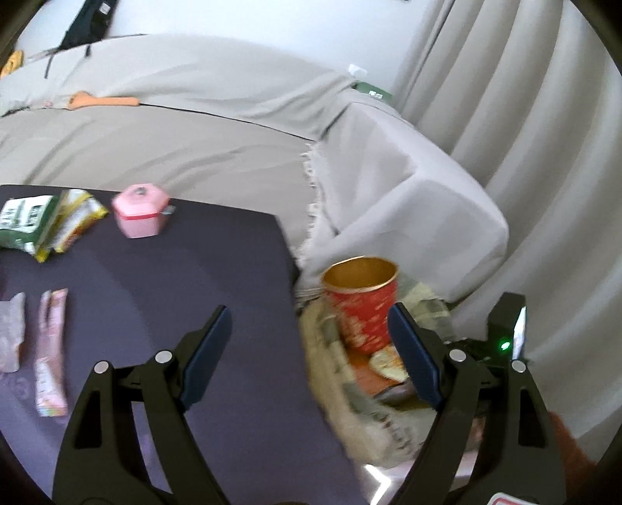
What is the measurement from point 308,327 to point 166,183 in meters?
0.332

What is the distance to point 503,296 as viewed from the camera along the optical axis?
176 millimetres

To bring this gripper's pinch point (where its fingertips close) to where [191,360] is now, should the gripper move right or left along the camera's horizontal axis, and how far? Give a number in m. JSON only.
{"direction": "left", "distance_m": 0.040}

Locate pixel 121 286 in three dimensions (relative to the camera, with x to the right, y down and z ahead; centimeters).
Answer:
(-17.4, 3.6, 17.1)

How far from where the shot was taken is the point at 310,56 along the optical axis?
768 millimetres

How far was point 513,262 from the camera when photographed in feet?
1.052

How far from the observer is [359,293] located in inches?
7.91

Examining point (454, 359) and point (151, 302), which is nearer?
point (454, 359)

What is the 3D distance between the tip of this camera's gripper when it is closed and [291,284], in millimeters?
128

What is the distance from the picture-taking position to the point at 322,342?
22.6 cm

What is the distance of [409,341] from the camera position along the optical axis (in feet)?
0.281

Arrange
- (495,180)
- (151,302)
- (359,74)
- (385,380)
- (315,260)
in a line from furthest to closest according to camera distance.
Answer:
(359,74), (495,180), (315,260), (385,380), (151,302)

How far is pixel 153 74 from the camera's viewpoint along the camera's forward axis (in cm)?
53.3

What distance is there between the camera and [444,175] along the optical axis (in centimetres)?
29.6

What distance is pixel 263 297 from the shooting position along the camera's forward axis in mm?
229

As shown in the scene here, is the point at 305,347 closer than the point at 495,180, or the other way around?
the point at 305,347

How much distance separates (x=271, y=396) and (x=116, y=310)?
152 mm

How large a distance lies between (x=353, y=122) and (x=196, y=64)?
58.1cm

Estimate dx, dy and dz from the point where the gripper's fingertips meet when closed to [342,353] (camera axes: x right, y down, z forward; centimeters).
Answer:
(3.2, 6.4, 7.8)

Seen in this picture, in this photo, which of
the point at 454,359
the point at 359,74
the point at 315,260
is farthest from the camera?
the point at 359,74

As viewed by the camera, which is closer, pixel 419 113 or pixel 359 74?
pixel 419 113

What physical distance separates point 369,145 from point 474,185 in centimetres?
22.0

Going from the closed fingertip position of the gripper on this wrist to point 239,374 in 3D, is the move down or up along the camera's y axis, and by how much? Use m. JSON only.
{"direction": "down", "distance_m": 0.064}

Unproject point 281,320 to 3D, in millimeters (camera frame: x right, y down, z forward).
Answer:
(-26, 68, 217)

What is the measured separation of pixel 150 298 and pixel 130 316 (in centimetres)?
2.7

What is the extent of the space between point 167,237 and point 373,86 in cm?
88.9

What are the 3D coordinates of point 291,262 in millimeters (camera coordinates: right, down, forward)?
(-23, 19, 320)
